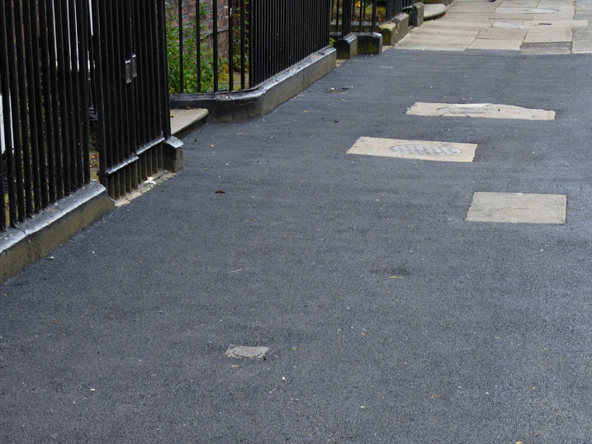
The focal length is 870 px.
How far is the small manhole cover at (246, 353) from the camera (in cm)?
406.6
